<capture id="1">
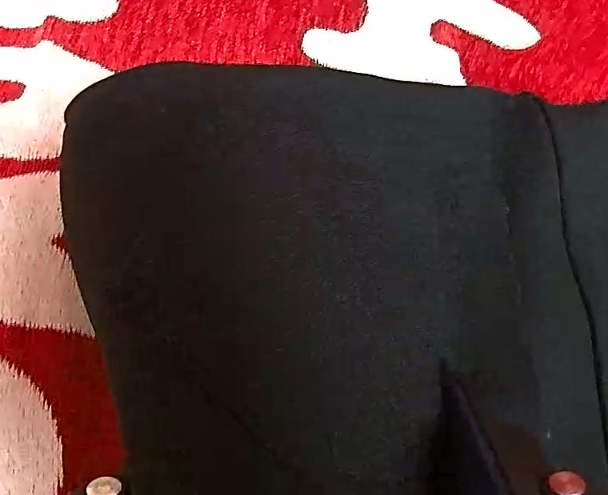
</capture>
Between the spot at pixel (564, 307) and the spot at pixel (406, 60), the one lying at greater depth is the spot at pixel (406, 60).
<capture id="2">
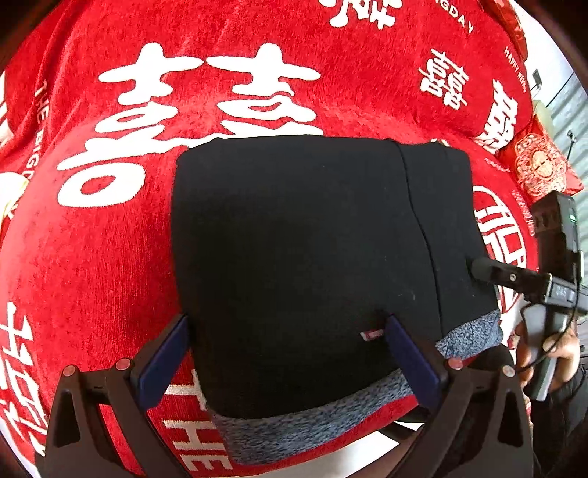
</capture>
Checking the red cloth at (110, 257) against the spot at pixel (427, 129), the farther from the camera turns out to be the spot at pixel (427, 129).
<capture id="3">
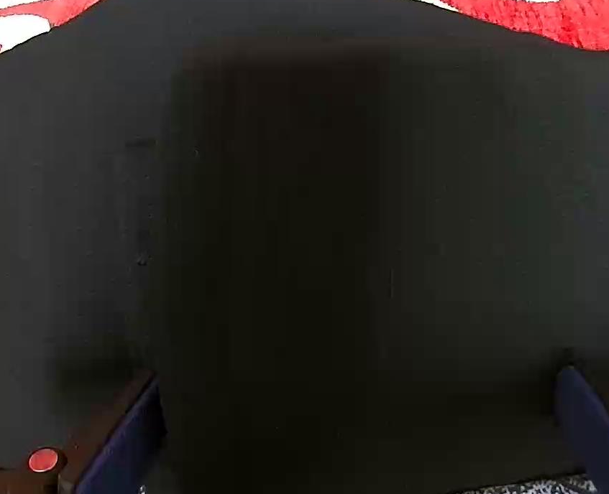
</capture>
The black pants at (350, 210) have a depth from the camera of 4.3 inches.
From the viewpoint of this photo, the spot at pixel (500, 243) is 4.2 inches away.
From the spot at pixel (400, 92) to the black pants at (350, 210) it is 1.4 inches.
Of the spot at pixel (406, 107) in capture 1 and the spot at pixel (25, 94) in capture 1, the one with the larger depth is the spot at pixel (25, 94) in capture 1.
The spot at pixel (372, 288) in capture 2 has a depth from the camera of 4.6 inches.
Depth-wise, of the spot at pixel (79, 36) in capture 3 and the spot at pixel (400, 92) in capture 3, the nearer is the spot at pixel (400, 92) in capture 3.
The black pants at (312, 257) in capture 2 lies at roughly 4.6 inches from the camera.
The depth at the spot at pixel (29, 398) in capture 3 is 4.4 inches.
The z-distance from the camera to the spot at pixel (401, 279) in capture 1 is 4.9 inches.
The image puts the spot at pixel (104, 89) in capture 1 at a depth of 5.5 inches.
